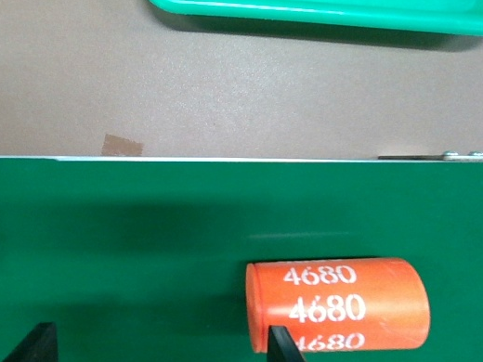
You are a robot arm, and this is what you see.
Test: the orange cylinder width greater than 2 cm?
yes
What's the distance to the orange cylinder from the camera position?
17.0 cm
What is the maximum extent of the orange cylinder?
8.5 cm
